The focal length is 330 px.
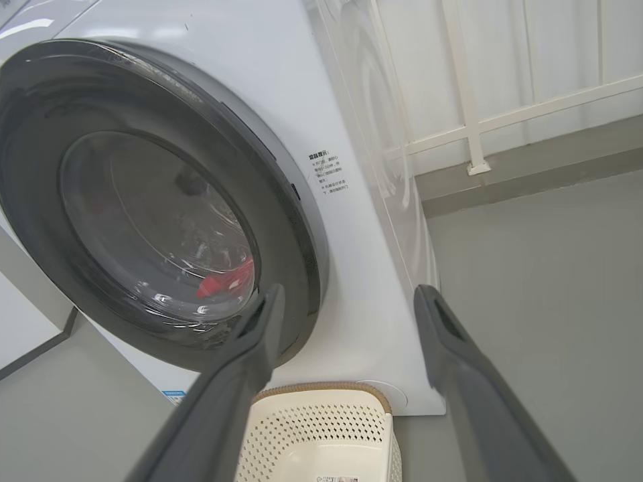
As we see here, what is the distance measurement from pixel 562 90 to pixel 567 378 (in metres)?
1.101

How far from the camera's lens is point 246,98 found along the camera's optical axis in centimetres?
35.2

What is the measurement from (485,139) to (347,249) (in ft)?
3.911

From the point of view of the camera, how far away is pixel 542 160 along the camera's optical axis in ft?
3.747

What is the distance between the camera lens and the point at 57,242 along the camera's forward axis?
0.520m

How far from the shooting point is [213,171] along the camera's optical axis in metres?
0.361

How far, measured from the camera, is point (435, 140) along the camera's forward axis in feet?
4.182

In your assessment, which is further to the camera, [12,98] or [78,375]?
[78,375]

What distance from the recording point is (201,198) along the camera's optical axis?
1.711ft

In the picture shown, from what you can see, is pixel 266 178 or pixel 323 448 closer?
pixel 266 178

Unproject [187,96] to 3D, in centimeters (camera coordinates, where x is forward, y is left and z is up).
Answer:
(31.1, 12.1, 13.0)

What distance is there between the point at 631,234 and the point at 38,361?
96.51 inches

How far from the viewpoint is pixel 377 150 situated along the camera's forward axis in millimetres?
464

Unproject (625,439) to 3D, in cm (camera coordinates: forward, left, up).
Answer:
(42.1, -44.9, -29.2)

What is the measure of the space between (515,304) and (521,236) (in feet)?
0.996

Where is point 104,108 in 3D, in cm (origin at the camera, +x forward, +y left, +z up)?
(36.1, 22.8, 13.9)

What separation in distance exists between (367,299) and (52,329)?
194.5 centimetres

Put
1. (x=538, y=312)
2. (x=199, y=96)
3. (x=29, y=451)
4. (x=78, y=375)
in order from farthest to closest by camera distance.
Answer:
(x=78, y=375), (x=29, y=451), (x=538, y=312), (x=199, y=96)

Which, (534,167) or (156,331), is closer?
(156,331)

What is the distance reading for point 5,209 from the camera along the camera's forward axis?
0.484 m

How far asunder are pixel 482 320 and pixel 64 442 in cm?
125.3

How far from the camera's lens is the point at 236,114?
33.0 centimetres

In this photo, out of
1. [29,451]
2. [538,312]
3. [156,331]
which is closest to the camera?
[156,331]
